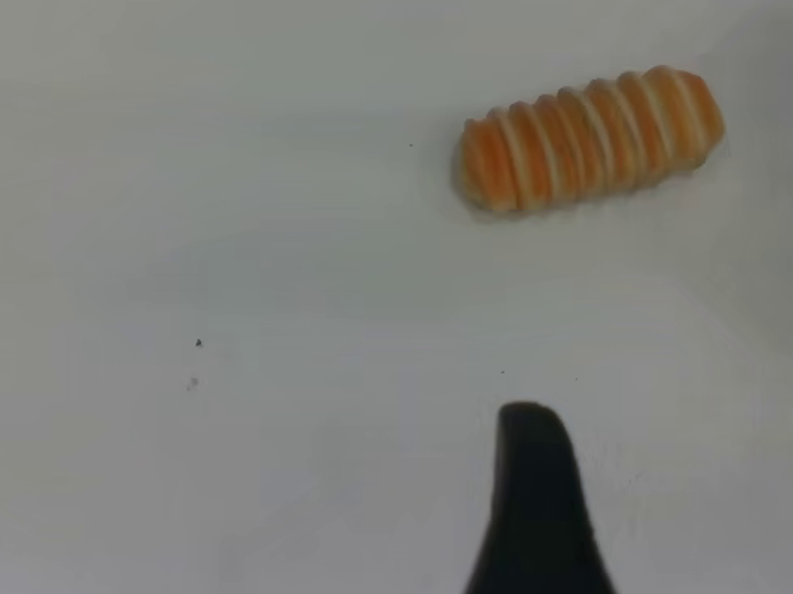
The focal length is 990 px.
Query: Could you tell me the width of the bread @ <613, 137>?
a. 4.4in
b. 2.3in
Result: b. 2.3in
